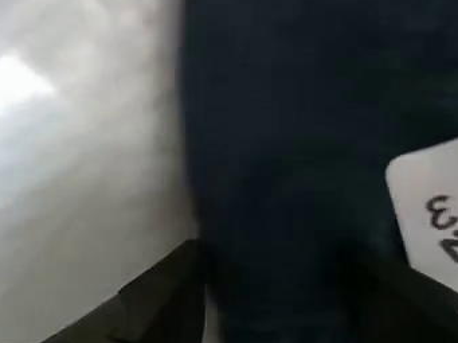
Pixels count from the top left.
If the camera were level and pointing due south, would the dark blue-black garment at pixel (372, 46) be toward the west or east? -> west
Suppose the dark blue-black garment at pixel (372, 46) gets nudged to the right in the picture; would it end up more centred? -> no
